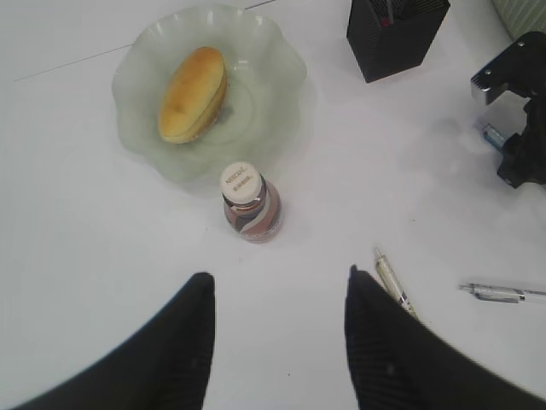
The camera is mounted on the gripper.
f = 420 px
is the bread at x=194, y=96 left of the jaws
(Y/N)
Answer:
Y.
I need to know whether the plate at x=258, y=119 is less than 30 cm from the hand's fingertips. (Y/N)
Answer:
N.
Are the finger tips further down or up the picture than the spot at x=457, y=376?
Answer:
Up.
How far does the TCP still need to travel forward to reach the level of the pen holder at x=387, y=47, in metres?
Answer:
0.378 m.
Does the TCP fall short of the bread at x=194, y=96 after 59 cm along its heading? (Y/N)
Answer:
N.
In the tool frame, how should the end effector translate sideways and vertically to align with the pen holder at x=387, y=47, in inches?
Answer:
4.6 in to the right, 2.1 in up.
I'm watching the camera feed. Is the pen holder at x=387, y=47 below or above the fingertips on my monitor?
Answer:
Above.
